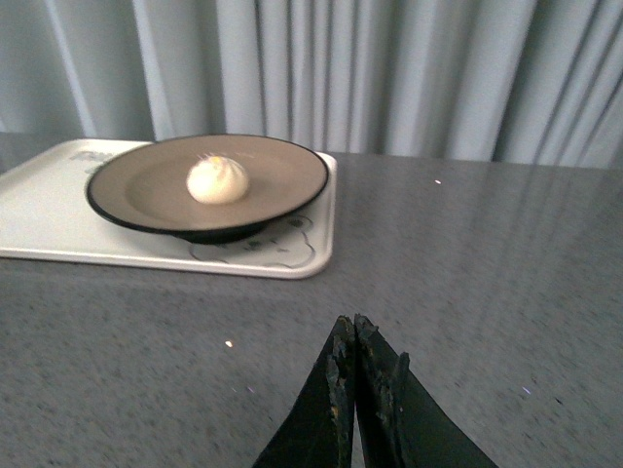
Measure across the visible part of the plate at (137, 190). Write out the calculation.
Actual span ≈ 21.1 cm
Edge pixels: (87, 188), (322, 188)
Span in the image = 322 - 87 = 235 px
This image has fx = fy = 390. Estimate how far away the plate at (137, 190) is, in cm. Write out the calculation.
Distance = focal length * actual span / span in the image = 390 * 21.1 / 235 = 35.0 cm
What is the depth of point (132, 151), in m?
0.43
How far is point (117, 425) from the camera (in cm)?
21.2
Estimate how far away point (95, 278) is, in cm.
32.0
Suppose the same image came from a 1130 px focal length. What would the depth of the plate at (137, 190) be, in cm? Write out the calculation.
Distance = focal length * actual span / span in the image = 1130 * 21.1 / 235 = 101.5 cm
